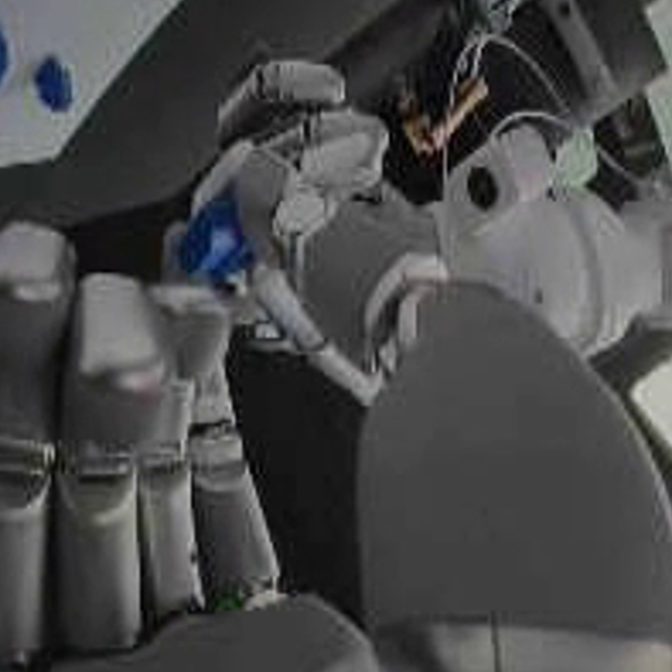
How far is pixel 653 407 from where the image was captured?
1848 millimetres

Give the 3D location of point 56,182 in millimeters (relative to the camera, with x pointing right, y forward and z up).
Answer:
(-262, 373, 118)

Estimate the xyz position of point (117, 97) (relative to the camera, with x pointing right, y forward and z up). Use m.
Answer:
(-0.175, 0.328, 0.158)

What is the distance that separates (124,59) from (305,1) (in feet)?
0.712

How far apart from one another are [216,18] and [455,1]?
4.638 ft

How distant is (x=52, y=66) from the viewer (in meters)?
0.215

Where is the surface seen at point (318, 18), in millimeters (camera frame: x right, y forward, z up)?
(-14, 491, 298)

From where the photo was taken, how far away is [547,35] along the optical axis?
1.169 m

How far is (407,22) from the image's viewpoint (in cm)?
141.6

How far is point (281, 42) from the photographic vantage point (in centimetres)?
48.1

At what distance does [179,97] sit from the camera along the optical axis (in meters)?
0.424

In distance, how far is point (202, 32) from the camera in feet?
1.119

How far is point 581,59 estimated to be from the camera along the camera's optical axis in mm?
1063

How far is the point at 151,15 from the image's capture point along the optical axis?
0.858 feet
